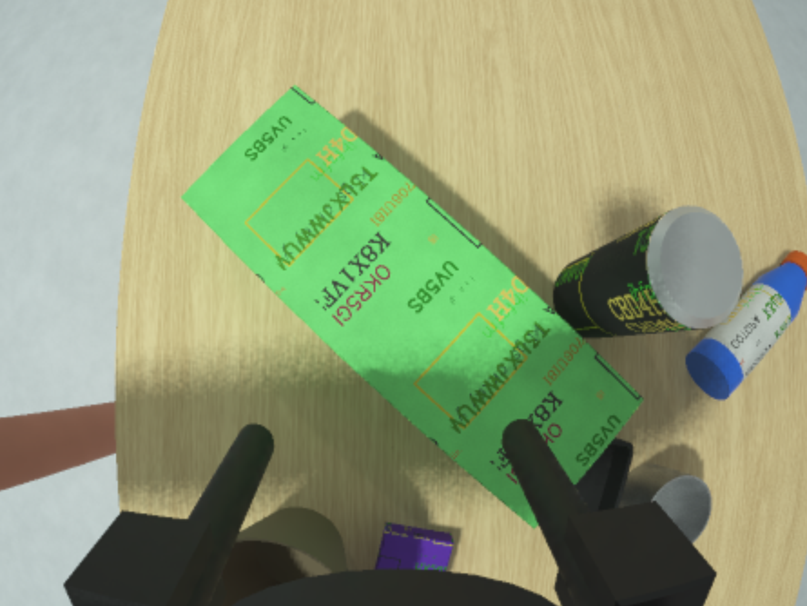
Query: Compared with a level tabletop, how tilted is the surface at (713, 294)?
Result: 0°
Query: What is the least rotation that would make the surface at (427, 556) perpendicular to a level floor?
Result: 90°
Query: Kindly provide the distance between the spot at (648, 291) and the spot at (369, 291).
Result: 13 centimeters
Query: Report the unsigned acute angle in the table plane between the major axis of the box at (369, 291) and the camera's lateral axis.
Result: 43°
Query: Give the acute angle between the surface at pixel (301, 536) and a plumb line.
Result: 9°
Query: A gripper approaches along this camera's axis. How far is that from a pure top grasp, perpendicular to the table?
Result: 6°
